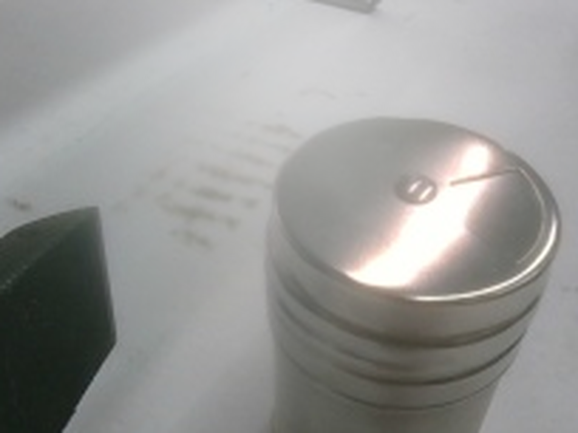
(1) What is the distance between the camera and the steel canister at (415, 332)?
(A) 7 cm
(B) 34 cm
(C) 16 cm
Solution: (A)
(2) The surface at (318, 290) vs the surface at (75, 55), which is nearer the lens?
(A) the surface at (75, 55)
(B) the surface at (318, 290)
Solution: (B)
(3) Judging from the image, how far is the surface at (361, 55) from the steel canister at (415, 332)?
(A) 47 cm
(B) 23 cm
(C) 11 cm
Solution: (B)
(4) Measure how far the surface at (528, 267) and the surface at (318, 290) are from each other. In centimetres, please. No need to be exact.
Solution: 3 cm
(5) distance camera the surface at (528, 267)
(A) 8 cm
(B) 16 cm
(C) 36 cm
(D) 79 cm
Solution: (A)
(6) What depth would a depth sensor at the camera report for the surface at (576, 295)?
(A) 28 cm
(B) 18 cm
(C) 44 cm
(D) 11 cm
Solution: (B)
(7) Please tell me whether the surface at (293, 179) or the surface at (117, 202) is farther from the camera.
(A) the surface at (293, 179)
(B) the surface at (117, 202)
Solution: (B)
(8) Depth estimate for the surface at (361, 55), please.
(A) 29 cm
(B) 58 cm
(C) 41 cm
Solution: (A)
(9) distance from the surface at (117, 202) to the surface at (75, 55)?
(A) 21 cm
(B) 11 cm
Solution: (B)
